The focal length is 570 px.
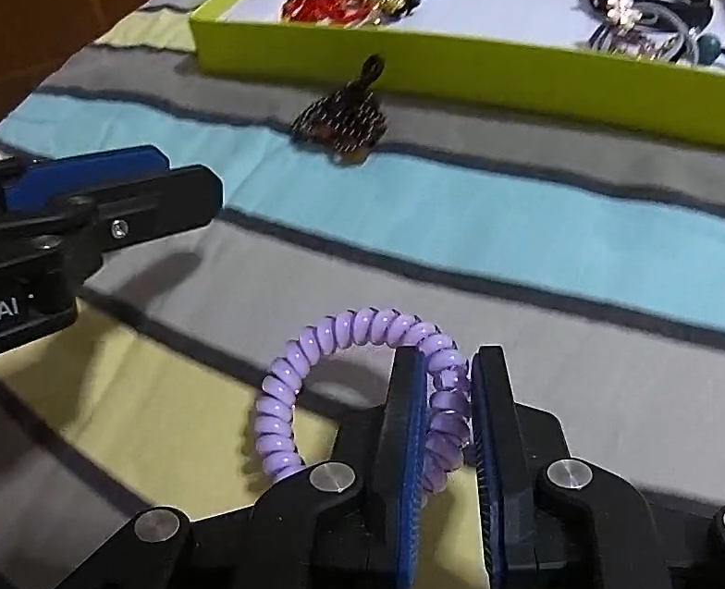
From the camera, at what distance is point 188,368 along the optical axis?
0.561ft

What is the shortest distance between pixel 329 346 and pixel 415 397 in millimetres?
46

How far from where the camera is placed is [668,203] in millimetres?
170

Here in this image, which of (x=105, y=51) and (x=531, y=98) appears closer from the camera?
(x=531, y=98)

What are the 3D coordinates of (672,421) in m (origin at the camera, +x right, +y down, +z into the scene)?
(0.079, 0.035, 0.130)

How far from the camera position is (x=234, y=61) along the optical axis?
10.19 inches

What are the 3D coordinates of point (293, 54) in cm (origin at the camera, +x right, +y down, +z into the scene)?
(-3.3, -10.6, 23.7)

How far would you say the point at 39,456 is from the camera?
0.159 meters

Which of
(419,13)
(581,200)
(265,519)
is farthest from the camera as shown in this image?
(419,13)

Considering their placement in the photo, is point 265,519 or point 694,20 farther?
point 694,20

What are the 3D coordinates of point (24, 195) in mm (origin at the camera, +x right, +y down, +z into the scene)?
(-108, -27, 156)

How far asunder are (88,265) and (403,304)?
0.296 feet

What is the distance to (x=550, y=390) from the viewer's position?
0.472 feet

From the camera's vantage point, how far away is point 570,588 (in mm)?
66

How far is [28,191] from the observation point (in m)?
0.157

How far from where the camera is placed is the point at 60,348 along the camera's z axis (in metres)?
0.185

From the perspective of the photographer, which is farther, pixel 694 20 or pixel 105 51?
pixel 105 51

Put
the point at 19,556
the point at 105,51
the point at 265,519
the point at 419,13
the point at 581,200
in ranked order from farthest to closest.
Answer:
the point at 105,51
the point at 419,13
the point at 581,200
the point at 19,556
the point at 265,519

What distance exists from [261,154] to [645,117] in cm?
15.3

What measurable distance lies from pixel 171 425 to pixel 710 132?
0.690 feet

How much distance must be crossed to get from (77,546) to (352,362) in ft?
0.329

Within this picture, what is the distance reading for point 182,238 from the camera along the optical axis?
0.672ft

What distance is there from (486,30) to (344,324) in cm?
18.6
